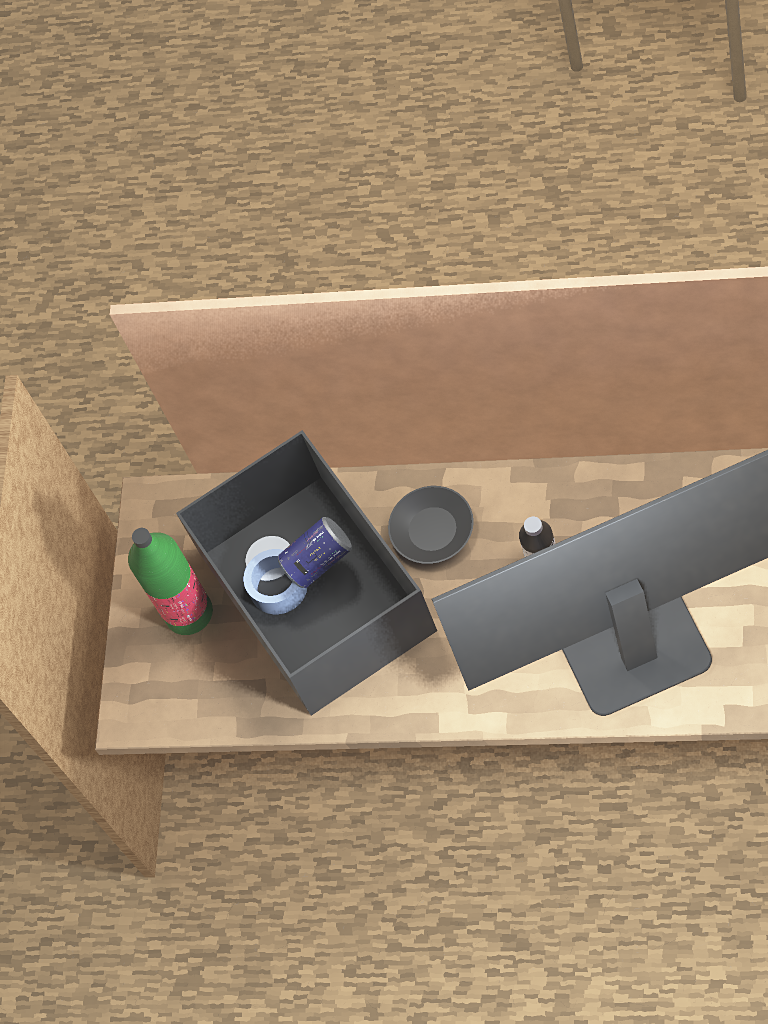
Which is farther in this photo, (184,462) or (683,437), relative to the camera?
(184,462)

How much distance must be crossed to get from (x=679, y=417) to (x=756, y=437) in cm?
17.2

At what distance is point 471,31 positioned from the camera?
5539 mm

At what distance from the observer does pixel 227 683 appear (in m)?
4.16

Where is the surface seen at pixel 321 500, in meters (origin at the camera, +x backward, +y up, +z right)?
(-4.279, 0.020, -0.111)

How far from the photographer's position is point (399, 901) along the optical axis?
4651 millimetres

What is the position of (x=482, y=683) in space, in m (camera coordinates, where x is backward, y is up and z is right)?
(-3.911, -0.278, 0.160)

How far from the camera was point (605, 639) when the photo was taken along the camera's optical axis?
405.5 cm

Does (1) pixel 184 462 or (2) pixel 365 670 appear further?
(1) pixel 184 462

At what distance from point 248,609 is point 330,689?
0.24m

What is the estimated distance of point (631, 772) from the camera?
4681mm

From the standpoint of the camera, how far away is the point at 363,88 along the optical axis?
217.46 inches

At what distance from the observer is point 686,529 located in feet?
12.21

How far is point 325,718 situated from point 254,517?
406 mm

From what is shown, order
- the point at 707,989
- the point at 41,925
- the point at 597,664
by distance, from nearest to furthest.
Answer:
the point at 597,664
the point at 707,989
the point at 41,925

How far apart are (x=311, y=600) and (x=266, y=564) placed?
0.10 meters

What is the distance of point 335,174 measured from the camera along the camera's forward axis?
5.43 m
